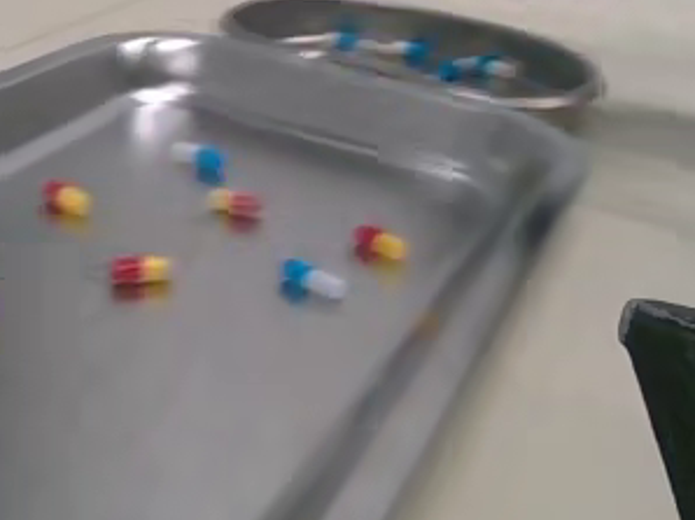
How far does the spot at pixel (136, 110) lie from the point of view of this shot? Reply in plain English.
The camera sees the spot at pixel (136, 110) at a depth of 370 mm.
camera to the spot at pixel (38, 85) distance pls
Reply in plain English.
The depth at the spot at pixel (38, 85) is 331 mm.
Which is nearer to the camera, would you say: the spot at pixel (180, 334) or the spot at pixel (124, 465)? Reply in plain English.
Looking at the spot at pixel (180, 334) and the spot at pixel (124, 465), what sits nearer the lens is the spot at pixel (124, 465).
Is the spot at pixel (290, 514) further back in the scene than the spot at pixel (654, 334)?
Yes.
How far away does the spot at pixel (66, 427) sit from the point where this was shot? Reply in plain English.
The depth of the spot at pixel (66, 427) is 200 mm.
I need the actual distance from the spot at pixel (290, 514) to the spot at pixel (38, 85), not the on-screen one. Reply in plain English.
A straight line from the spot at pixel (290, 514) to the spot at pixel (38, 85) would be 211 mm long.
Now find how far the spot at pixel (654, 334) is from the spot at pixel (124, 465). Reply in plain English.
The Euclidean distance from the spot at pixel (124, 465) to the spot at pixel (654, 334) measures 126 mm.
how far apart the spot at pixel (66, 427) and the spot at pixel (136, 110)
Reply in plain English.
A string stretched from the spot at pixel (66, 427) to the spot at pixel (136, 110) would measure 198 mm.
